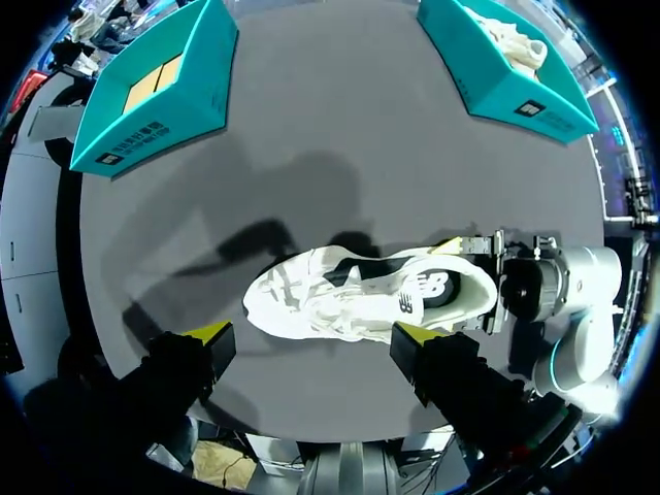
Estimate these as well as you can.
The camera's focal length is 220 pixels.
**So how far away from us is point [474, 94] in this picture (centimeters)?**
21.8 cm.

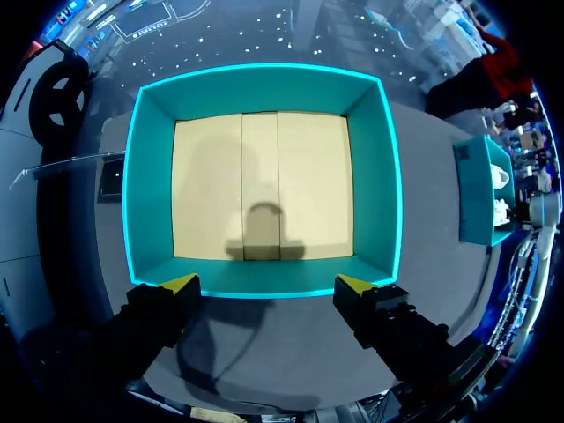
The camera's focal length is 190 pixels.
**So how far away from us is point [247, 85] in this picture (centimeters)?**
23.4 cm.

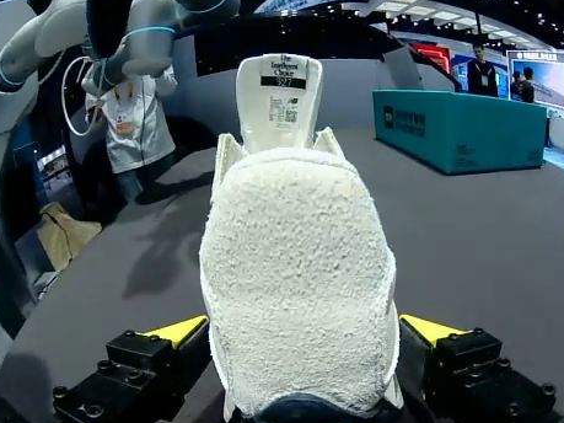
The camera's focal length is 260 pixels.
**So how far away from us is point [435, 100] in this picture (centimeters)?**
35.4 cm.

